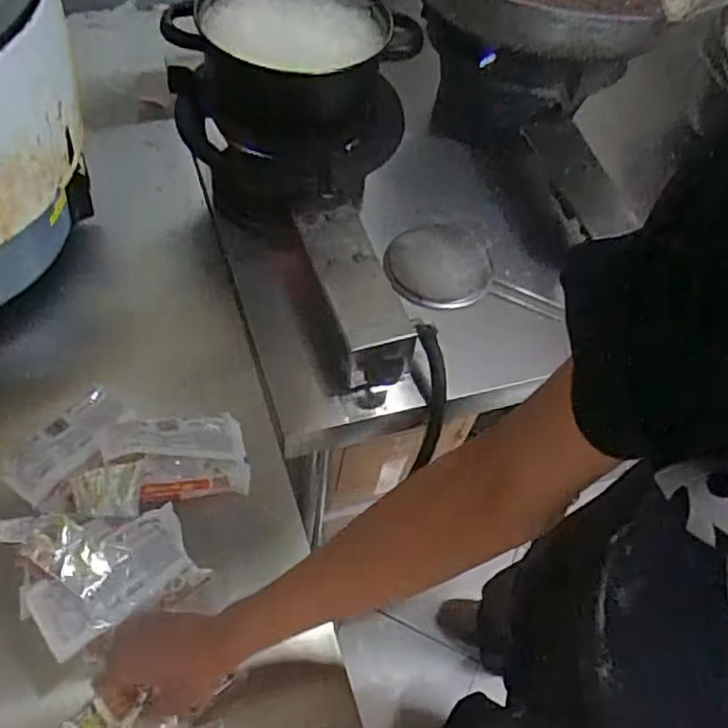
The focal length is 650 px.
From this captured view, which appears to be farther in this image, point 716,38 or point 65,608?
point 716,38

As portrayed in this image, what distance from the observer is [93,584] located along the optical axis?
1.821ft

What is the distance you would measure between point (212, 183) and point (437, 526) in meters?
0.645

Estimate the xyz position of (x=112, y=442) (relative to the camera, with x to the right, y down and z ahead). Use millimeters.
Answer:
(-261, 81, 646)

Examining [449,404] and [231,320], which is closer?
[449,404]

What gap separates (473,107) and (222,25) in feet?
1.210

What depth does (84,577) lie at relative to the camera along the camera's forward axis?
0.553m

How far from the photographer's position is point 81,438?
694mm

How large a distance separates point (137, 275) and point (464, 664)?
1029mm

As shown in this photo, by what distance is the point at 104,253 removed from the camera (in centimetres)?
106.0

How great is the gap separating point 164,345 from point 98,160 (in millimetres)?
375

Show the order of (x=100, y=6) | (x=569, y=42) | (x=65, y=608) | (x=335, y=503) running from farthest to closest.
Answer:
(x=335, y=503) → (x=100, y=6) → (x=569, y=42) → (x=65, y=608)

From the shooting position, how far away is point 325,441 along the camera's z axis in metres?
0.796

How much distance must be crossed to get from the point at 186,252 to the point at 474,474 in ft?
2.716

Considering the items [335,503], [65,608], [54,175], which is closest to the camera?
[65,608]

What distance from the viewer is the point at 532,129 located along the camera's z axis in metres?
1.095

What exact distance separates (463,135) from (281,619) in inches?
31.65

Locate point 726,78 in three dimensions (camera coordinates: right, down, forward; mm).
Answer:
(656, -515, 1291)

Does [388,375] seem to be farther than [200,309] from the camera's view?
No

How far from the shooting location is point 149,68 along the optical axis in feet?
4.037

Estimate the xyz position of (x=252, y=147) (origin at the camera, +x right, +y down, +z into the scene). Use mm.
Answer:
(-149, -282, 868)

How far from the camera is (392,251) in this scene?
2.975 feet

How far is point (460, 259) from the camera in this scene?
3.105 ft
